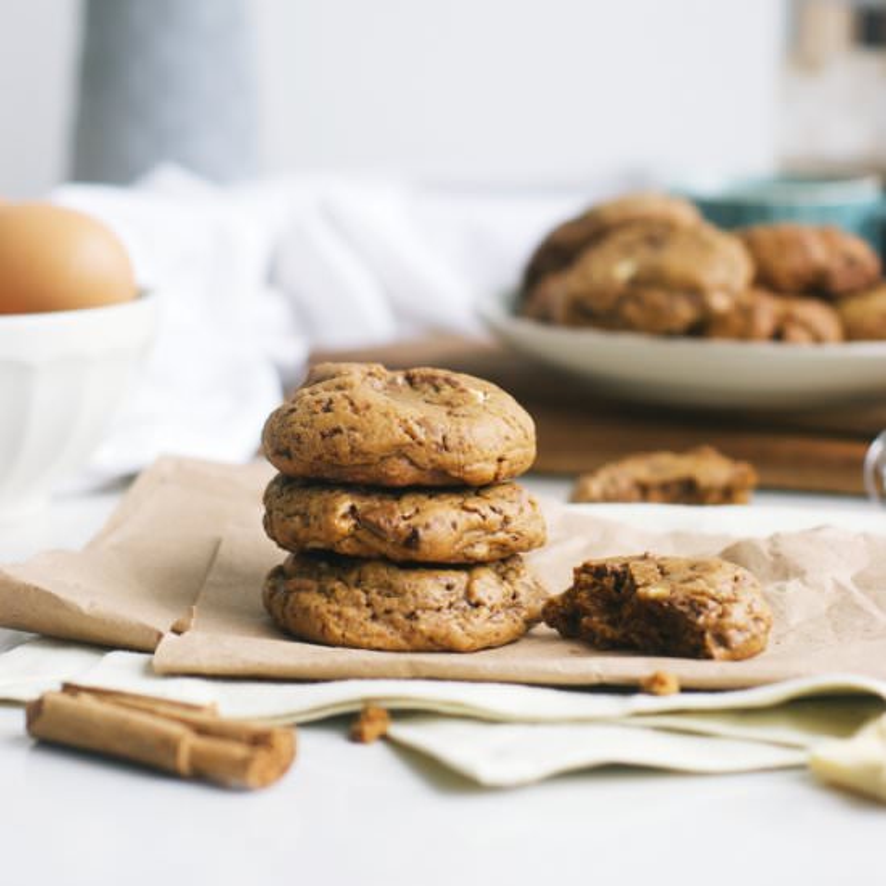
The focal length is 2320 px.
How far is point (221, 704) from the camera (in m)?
0.575
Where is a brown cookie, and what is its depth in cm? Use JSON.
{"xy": [403, 603], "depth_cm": 60.5}
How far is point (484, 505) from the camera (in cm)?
61.2
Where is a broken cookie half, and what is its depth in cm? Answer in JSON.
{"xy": [664, 608], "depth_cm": 60.0}
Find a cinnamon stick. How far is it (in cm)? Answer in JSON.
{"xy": [165, 735], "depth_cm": 55.1}
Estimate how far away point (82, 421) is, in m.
0.770
